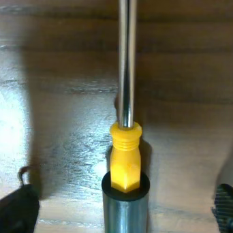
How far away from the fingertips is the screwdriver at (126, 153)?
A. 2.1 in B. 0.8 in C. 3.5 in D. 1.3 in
D. 1.3 in
